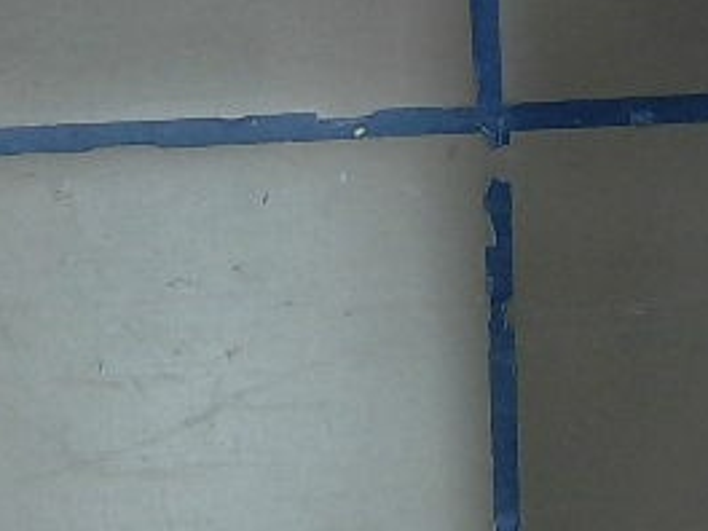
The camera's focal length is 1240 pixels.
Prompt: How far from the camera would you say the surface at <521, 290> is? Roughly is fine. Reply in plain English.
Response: From where the picture was taken, the surface at <521, 290> is about 45 centimetres away.

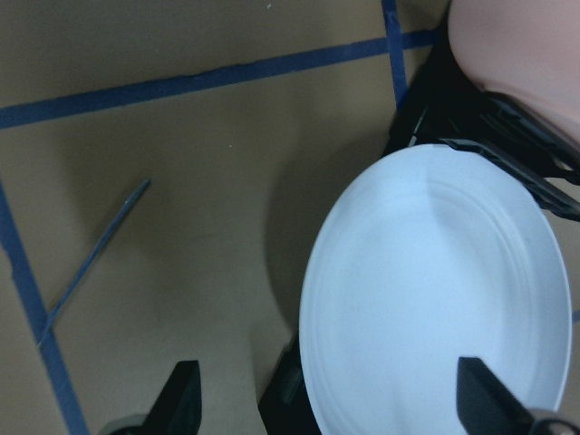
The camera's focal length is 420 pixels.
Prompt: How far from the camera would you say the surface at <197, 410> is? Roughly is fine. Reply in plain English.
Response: From where the picture was taken, the surface at <197, 410> is about 14 centimetres away.

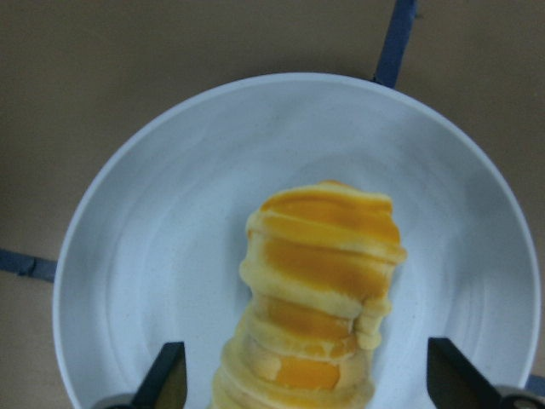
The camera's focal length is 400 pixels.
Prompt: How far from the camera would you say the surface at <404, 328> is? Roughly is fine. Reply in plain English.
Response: From where the picture was taken, the surface at <404, 328> is about 19 centimetres away.

